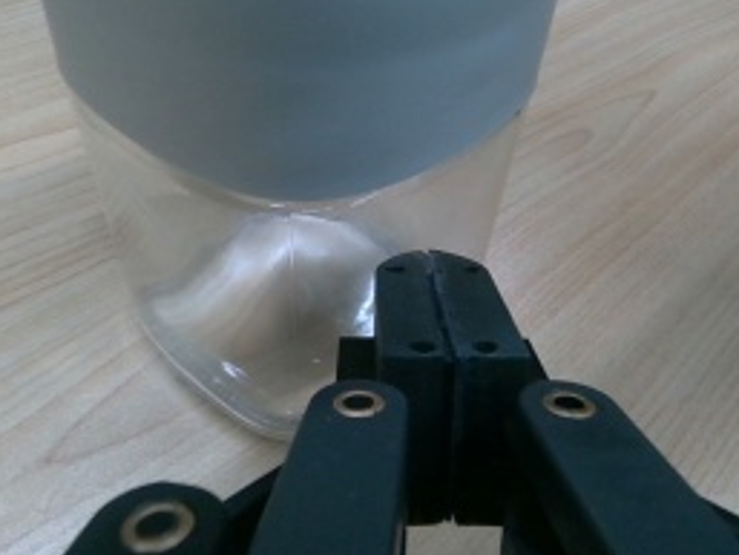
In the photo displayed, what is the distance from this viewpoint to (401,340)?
87 mm

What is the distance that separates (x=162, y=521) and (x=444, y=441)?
0.040 metres

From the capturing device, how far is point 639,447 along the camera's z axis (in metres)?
0.066

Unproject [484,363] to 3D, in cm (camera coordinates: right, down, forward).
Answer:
(1.5, 1.1, 8.2)

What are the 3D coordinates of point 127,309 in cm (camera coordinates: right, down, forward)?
(-8.7, 1.1, 22.4)

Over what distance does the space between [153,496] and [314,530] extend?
0.056 feet

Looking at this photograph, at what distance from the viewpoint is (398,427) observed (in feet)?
0.231

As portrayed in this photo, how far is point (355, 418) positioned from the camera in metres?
0.072

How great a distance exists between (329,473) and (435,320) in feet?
0.120

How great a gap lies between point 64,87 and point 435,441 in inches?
13.75

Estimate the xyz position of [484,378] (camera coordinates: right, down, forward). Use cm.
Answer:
(1.5, 1.3, 8.2)

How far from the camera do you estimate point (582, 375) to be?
21.7cm

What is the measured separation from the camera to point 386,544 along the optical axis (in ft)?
0.175

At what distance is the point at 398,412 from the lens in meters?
0.073

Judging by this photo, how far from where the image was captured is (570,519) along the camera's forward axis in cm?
5.9

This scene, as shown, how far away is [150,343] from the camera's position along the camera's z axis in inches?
8.43
